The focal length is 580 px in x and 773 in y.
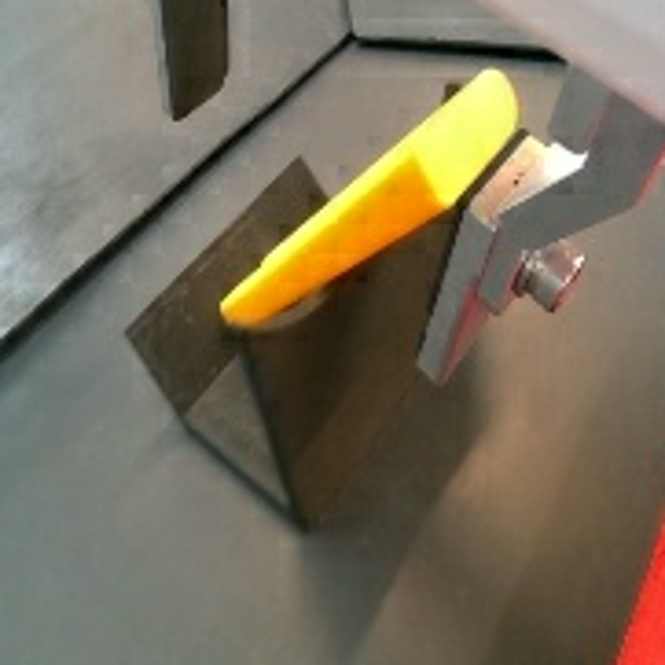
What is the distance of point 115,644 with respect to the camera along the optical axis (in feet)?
0.67

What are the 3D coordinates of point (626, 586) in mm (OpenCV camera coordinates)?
(86, 56, 179)

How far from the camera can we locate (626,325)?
239 millimetres

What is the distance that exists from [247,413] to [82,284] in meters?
0.18

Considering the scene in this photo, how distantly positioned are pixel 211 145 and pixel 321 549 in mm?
277

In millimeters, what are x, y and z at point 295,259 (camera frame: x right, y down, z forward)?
(-13, -20, 207)

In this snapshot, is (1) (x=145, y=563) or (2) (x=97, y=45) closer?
(1) (x=145, y=563)

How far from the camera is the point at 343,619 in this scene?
192 mm

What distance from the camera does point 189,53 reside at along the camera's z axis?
0.506 feet

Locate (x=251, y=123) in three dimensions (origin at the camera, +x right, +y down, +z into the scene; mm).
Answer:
(-64, -124, 446)

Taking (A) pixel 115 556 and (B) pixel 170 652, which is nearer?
(B) pixel 170 652

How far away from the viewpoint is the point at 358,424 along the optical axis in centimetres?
22.3

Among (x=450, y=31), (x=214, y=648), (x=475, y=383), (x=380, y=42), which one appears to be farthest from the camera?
(x=380, y=42)

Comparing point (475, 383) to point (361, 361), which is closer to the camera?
point (361, 361)

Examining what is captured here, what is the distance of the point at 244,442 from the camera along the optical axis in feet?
0.78

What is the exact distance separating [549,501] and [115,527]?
6.63 inches

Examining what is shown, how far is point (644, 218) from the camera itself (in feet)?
0.90

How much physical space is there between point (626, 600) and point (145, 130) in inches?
13.91

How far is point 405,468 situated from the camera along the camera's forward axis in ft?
0.73

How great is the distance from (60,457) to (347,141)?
0.770ft

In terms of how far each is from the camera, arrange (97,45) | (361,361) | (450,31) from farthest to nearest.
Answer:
1. (450,31)
2. (97,45)
3. (361,361)

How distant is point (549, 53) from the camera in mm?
388

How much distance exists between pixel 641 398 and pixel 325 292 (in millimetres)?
118
